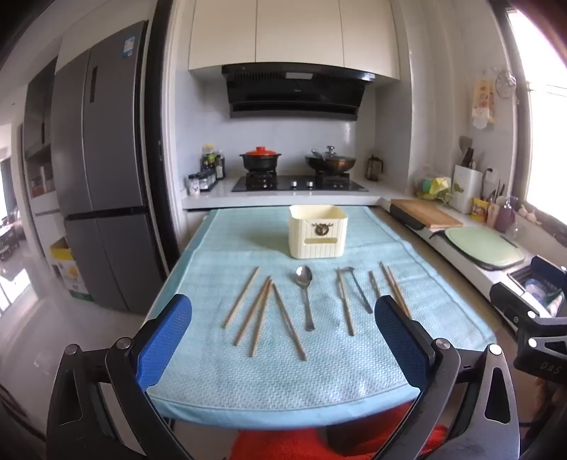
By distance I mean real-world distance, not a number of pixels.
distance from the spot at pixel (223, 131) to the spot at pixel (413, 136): 126.4 cm
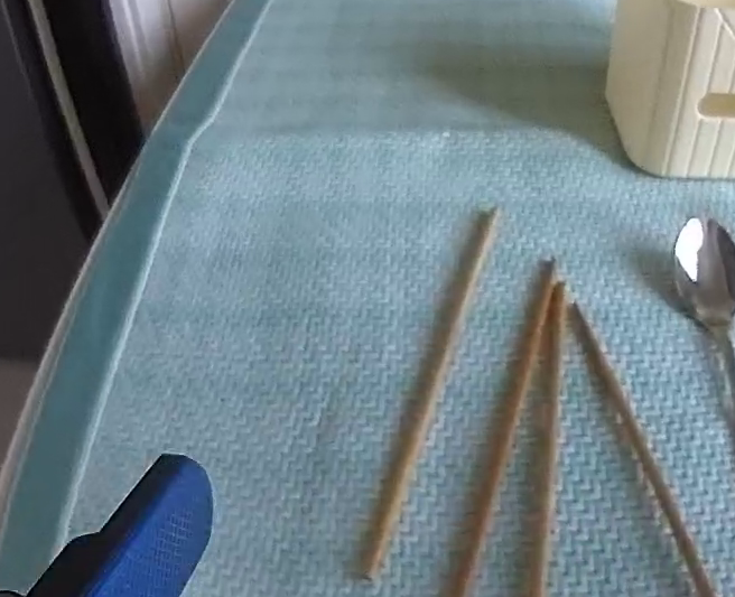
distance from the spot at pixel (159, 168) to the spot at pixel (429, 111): 20.1 cm
